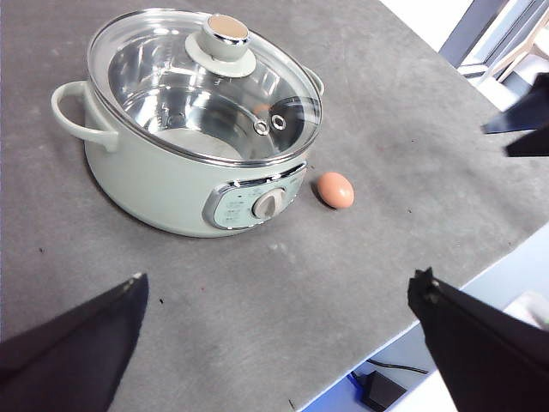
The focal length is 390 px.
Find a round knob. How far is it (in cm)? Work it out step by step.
Location: (269, 205)
Edges: (253, 212), (284, 197)
Apparent size = √((284 − 253)² + (212 − 197)²) = 34 px
Real size ≈ 3.6 cm
Depth = focal length × real size ÷ apparent size = 390 × 3.6 ÷ 34 = 41.3 cm
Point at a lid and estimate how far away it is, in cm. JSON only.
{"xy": [254, 109], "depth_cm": 49.7}
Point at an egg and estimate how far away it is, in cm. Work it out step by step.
Location: (336, 192)
Edges: (321, 176), (350, 205)
Apparent size = √((350 − 321)² + (205 − 176)²) = 41 px
Real size ≈ 5.7 cm
Depth = focal length × real size ÷ apparent size = 390 × 5.7 ÷ 41 = 54.2 cm
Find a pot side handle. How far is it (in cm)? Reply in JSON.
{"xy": [107, 137], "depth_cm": 33.7}
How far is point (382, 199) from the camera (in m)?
0.596
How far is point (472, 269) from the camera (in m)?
0.567
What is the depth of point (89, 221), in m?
0.413
